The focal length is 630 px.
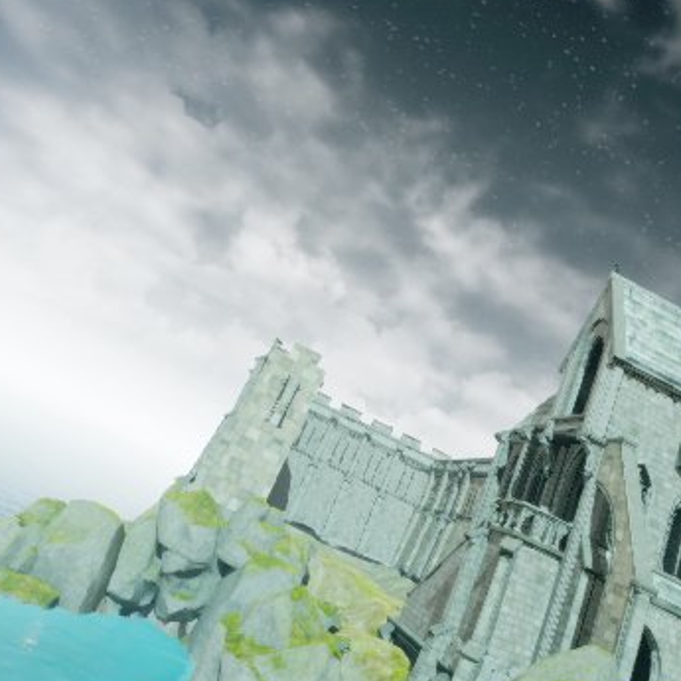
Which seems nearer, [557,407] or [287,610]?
[287,610]

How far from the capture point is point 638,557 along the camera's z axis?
966 inches

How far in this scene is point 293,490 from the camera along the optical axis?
204 feet

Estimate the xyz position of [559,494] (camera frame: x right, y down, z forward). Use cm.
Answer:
(1128, 769, 3210)

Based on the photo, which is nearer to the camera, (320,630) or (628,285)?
(320,630)

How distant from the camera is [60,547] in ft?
135

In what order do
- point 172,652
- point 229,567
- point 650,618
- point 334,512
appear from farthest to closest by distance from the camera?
1. point 334,512
2. point 229,567
3. point 172,652
4. point 650,618

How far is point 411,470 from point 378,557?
8.80m

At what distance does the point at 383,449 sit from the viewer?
2553 inches

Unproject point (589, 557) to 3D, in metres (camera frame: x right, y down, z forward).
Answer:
(10.99, 9.36, 27.69)

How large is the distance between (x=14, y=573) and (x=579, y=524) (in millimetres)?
32201

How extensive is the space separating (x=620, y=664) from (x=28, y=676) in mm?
28364

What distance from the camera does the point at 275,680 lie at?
89.1ft

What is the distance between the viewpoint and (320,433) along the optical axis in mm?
64071

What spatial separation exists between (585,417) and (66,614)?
32146mm

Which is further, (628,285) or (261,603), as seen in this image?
(628,285)

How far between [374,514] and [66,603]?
2995cm

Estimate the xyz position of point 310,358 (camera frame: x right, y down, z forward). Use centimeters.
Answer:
(-215, 120, 5186)

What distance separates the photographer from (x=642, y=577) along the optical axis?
78.7 ft

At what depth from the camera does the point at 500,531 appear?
29841mm

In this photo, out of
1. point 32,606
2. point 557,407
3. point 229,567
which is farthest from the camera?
point 229,567

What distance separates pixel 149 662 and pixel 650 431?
102ft

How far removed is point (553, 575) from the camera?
28.7 metres
